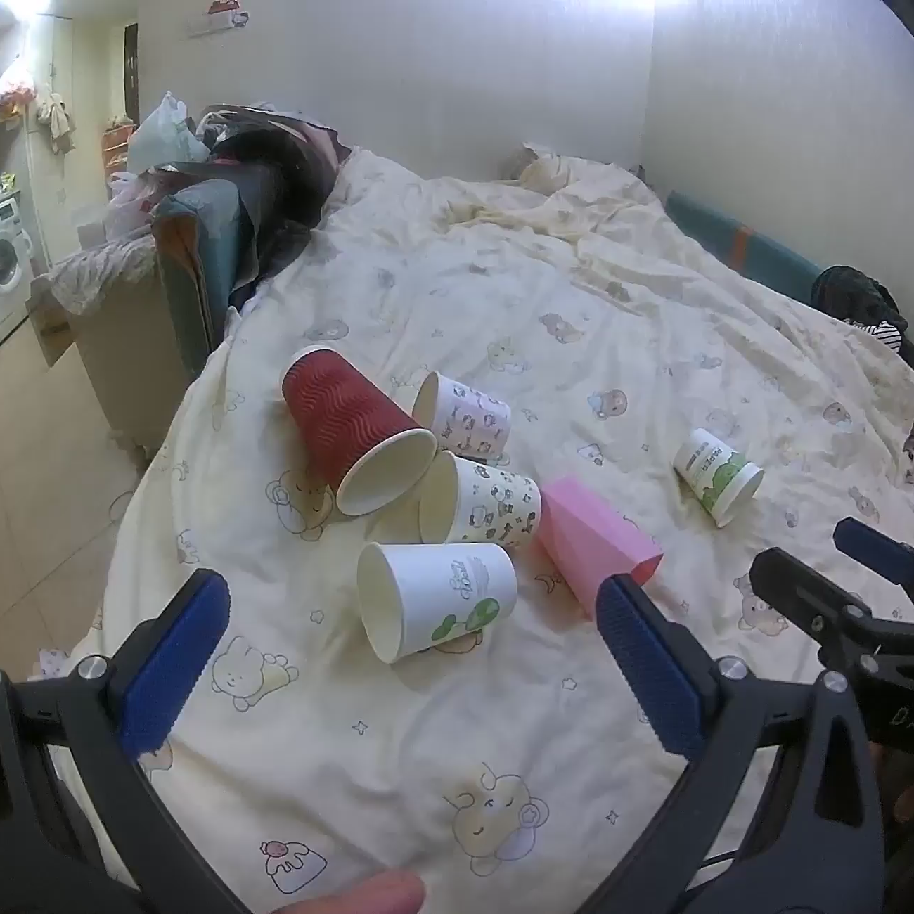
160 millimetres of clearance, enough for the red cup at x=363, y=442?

yes

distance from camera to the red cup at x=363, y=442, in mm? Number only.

287

